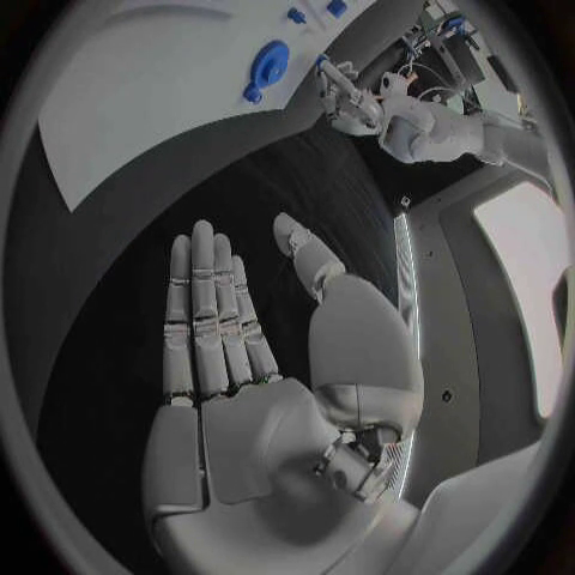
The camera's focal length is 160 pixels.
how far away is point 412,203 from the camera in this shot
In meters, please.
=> The z-distance from the camera to point 412,203 is 2.180m.
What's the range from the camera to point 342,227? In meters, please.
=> The image puts point 342,227 at a depth of 1.262m.
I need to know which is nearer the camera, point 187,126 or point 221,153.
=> Comparing point 187,126 with point 221,153, the nearer to the camera is point 187,126.
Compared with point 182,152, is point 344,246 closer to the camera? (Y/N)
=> N.
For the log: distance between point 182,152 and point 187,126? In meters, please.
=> distance from point 182,152 to point 187,126 is roughly 0.047m
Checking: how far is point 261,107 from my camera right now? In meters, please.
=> Point 261,107 appears at a camera distance of 0.220m.
